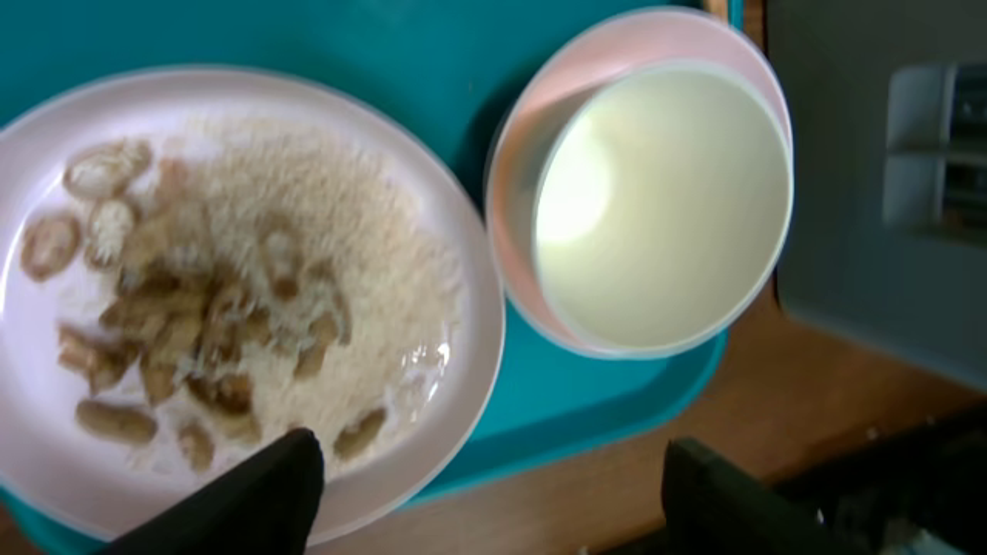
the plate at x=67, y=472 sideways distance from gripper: 0.158 m left.
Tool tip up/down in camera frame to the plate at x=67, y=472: Down.
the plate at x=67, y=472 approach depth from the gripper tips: 0.063 m.
